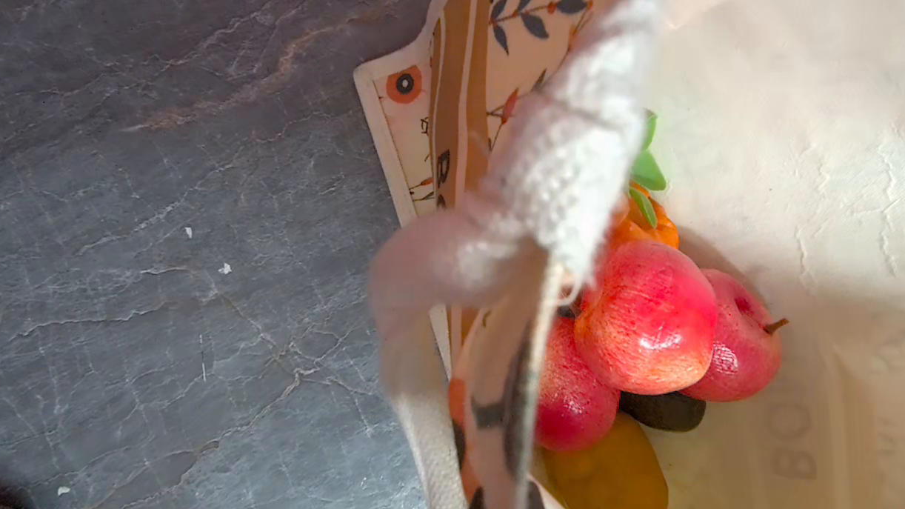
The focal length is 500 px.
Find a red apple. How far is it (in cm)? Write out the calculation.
Pixel: (645, 325)
Edge pixels: (625, 390), (675, 249)
Apparent size = sqrt((675 - 625)^2 + (390 - 249)^2) = 150 px
Actual size ≈ 5.9 cm
Depth = focal length * actual size / apparent size = 500 * 5.9 / 150 = 19.7 cm
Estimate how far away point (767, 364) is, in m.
0.25
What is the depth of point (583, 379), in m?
0.23
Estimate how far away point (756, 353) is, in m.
0.25
